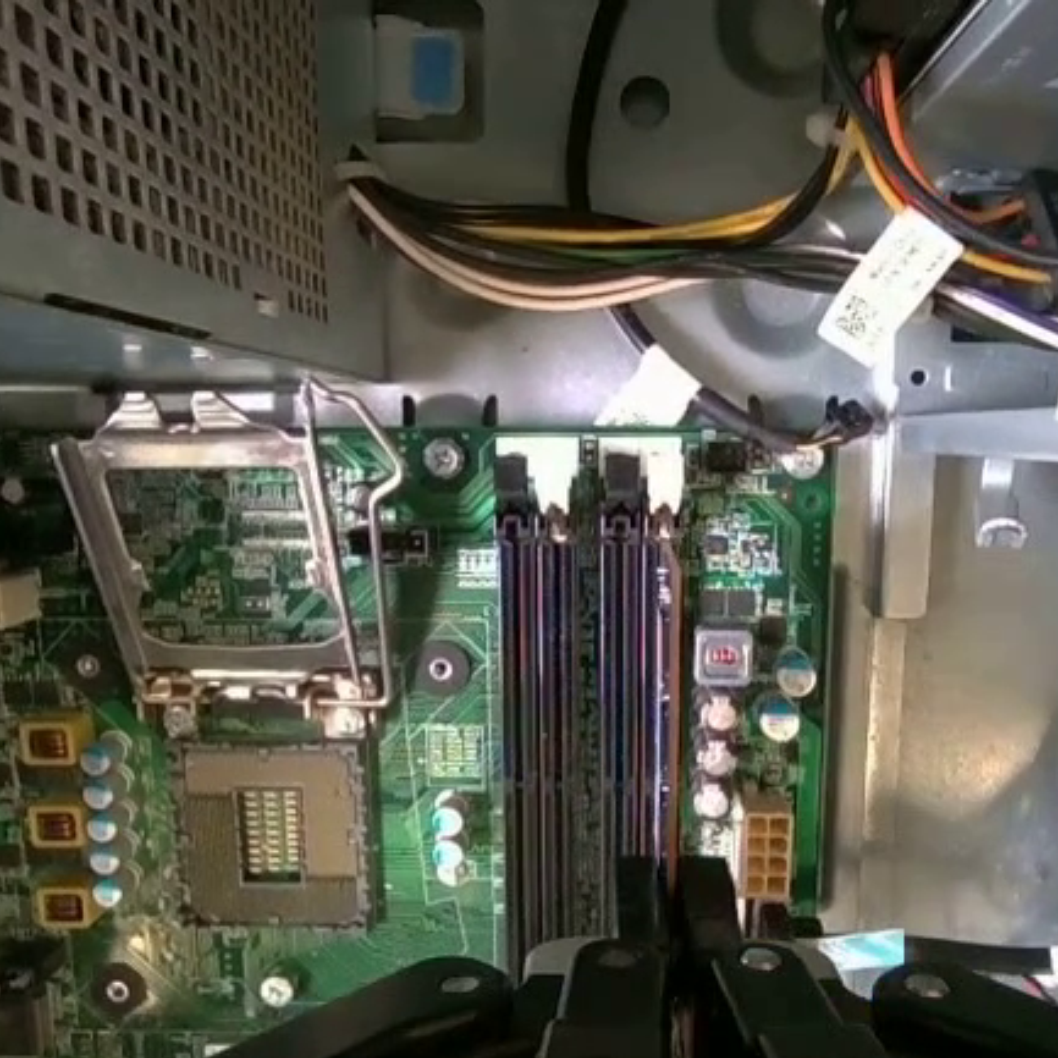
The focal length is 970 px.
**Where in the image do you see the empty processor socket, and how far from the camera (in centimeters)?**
(274, 844), 20.9 centimeters

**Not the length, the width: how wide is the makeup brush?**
not found

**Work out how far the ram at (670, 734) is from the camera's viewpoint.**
19.5 centimeters

